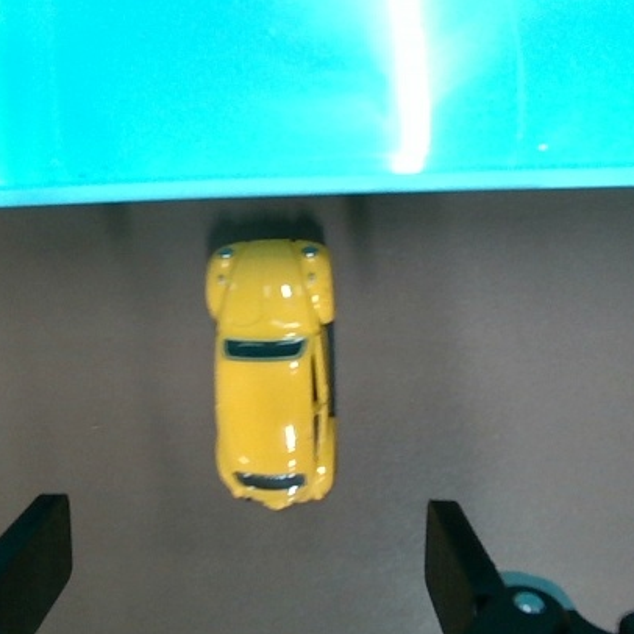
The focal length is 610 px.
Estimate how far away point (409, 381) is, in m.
0.245
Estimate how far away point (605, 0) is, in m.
0.215
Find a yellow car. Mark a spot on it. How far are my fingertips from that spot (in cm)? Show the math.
Where the fingertips would meet: at (249, 533), depth: about 16.4 cm
Yellow car: at (270, 297), depth: about 22.1 cm
Forward = object depth - fingertip depth = 22.1 - 16.4 = 5.7 cm
Right of the fingertips: about 0.4 cm
Down from the fingertips: about -6.5 cm
Distance = sqrt(forward^2 + right^2 + down^2) = sqrt(5.7^2 + 0.4^2 + (-6.5)^2) = 8.7 cm
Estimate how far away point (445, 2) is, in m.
0.222
